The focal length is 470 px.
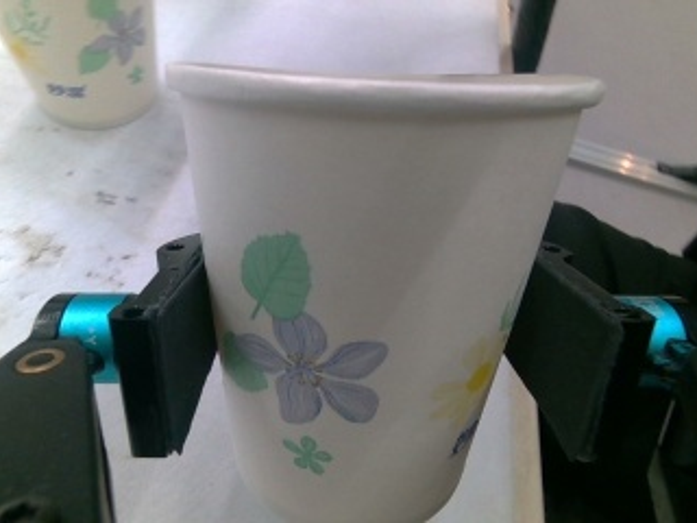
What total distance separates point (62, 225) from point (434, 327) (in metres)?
0.161

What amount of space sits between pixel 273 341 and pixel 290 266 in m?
0.016

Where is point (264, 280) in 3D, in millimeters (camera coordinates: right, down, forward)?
(-12, 3, 68)

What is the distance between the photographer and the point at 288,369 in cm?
7.6

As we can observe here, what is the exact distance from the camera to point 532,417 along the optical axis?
0.537 ft

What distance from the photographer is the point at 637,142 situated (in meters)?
1.150

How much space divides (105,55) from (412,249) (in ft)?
0.560

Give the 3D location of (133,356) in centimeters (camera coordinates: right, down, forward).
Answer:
(-3.2, 1.4, 6.9)

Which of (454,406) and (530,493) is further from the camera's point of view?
(530,493)

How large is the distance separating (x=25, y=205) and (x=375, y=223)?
175 millimetres

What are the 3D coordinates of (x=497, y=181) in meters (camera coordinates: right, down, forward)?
(0.017, -0.009, 0.056)

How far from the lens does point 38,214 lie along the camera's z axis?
17.3 cm

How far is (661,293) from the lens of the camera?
1.093 feet

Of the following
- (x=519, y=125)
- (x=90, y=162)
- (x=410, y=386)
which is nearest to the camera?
(x=519, y=125)

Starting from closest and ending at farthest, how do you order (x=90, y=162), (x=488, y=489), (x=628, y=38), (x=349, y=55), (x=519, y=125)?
1. (x=519, y=125)
2. (x=488, y=489)
3. (x=90, y=162)
4. (x=349, y=55)
5. (x=628, y=38)

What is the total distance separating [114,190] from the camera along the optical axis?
18.5cm

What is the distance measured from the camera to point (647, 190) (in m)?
1.060

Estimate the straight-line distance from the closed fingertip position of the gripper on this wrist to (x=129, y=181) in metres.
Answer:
0.125

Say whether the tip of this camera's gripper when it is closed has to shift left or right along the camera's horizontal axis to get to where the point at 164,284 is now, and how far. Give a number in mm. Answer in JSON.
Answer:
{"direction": "left", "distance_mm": 32}

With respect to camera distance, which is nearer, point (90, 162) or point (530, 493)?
point (530, 493)

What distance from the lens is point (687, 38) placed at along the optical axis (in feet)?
4.604

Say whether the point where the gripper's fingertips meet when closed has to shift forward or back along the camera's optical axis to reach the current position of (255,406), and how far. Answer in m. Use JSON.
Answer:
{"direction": "back", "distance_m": 0.029}

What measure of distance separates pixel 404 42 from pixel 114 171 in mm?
182

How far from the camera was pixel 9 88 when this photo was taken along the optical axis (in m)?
0.207

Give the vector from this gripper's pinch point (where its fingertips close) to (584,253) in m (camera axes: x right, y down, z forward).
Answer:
(0.158, -0.013, 0.218)

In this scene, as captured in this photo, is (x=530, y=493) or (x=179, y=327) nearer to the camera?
(x=179, y=327)
